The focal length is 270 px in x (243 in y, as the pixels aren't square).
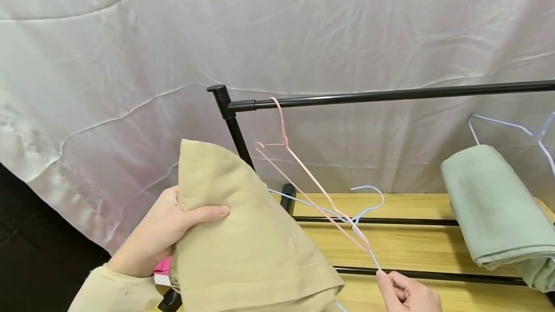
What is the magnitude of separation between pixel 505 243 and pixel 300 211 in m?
0.50

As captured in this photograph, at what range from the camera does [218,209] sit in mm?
350

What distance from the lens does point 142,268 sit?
329 millimetres

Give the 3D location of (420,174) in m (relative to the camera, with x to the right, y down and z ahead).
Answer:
(0.399, 0.057, 0.738)

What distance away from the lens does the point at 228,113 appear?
1.503 ft

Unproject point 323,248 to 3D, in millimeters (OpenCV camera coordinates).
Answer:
(131, 286, 745)

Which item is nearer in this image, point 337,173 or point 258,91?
point 258,91

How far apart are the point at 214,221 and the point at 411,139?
543 millimetres

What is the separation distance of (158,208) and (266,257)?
155 mm

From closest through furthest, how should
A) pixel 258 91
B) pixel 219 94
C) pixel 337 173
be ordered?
pixel 219 94, pixel 258 91, pixel 337 173

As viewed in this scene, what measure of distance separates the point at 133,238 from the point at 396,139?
606 mm

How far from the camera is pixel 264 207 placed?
0.39 meters

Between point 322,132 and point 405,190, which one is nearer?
point 322,132

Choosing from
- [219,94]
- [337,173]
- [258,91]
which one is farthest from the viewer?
[337,173]

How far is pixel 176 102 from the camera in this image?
714 millimetres

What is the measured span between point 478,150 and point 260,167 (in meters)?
0.52

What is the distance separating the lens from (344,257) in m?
0.69

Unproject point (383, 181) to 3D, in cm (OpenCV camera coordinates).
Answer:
(30.8, 8.2, 77.2)

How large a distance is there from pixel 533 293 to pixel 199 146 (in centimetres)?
69.9

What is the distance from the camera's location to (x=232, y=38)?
0.57 metres

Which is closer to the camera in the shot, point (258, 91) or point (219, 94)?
point (219, 94)

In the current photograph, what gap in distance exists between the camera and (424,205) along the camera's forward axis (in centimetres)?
73.6

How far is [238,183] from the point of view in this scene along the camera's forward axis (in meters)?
0.38
